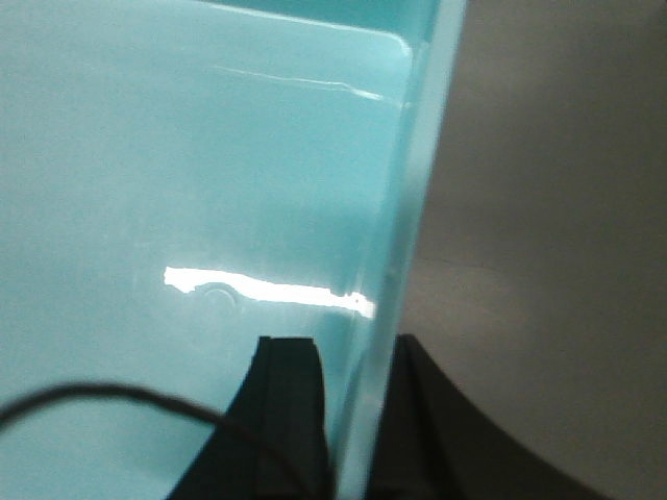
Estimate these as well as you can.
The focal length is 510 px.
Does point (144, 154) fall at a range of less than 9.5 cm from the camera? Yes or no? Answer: No.
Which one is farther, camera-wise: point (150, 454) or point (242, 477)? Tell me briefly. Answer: Point (150, 454).
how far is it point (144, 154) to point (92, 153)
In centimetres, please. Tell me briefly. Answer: Around 1.9 cm, point to point.
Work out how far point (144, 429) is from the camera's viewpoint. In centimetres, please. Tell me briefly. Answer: I'd say 19.1 cm.
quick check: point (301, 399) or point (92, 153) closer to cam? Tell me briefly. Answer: Point (301, 399) is closest.
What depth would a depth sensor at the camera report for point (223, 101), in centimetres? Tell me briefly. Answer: 18.8 cm or so.
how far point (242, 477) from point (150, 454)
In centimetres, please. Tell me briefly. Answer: Somewhere around 13.8 cm.
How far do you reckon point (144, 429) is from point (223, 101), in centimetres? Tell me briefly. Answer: It's about 12.3 cm.
